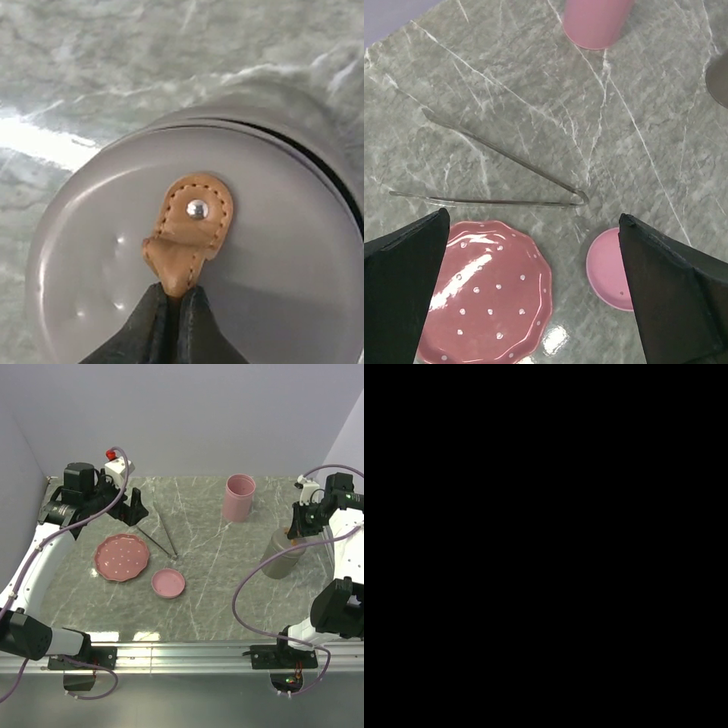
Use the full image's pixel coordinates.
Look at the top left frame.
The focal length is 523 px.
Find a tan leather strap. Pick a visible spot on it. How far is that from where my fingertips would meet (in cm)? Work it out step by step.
Where the fingertips would meet: at (176, 296), depth ≈ 14.9 cm
Tan leather strap: at (191, 229), depth ≈ 14.0 cm
Forward = object depth - fingertip depth = 14.0 - 14.9 = -0.9 cm
Right of the fingertips ≈ 0.4 cm
Down from the fingertips ≈ -1.9 cm
Total distance = √(forward² + right² + down²) = √((-0.9)² + 0.4² + (-1.9)²) = 2.1 cm
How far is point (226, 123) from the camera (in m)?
0.150
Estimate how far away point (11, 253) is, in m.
0.382
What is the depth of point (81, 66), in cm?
32.6
